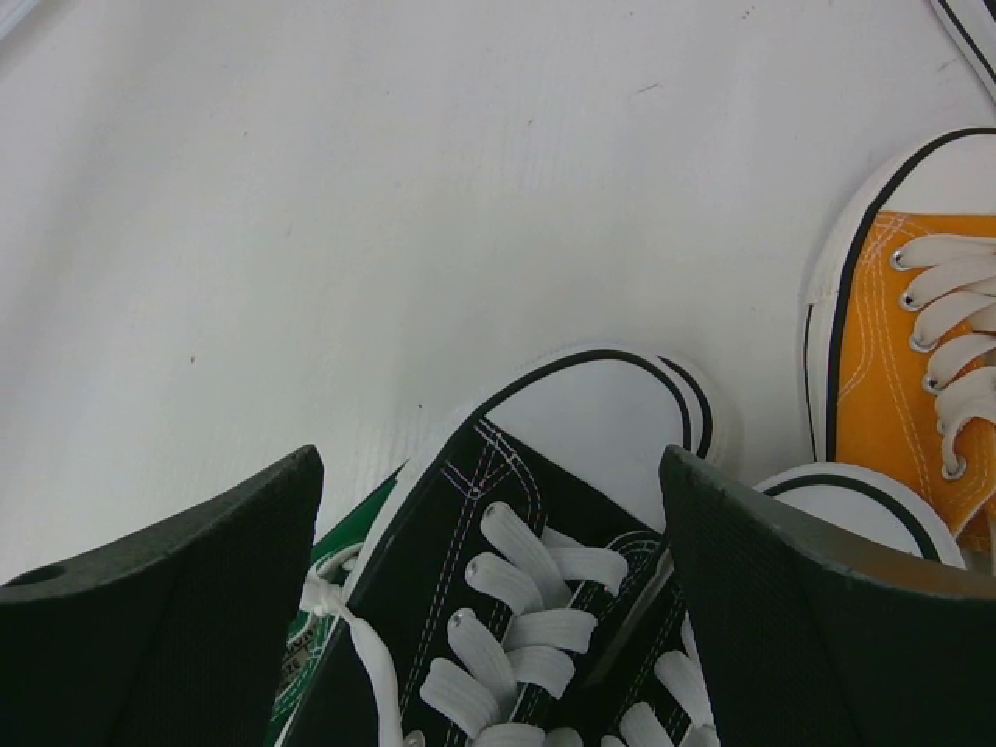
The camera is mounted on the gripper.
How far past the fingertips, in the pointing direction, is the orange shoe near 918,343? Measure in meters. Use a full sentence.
Ignoring sideways offset, the orange shoe near 918,343 is ahead of the fingertips along the tool axis by 0.069 m.
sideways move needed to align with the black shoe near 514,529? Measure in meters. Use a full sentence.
Compared with the fingertips, the black shoe near 514,529 sits off to the side by 0.008 m right.
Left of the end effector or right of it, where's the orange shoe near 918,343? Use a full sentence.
The orange shoe near 918,343 is positioned to the gripper's right.
